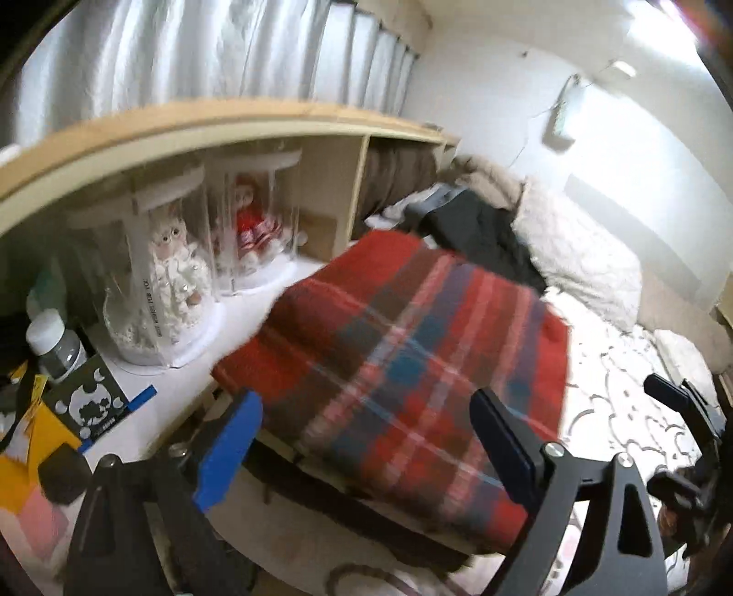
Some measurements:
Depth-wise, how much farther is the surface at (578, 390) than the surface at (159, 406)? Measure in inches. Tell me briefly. About 9.0in.
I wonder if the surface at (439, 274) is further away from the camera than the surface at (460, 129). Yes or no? No.
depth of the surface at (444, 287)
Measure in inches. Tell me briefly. 8.9in.
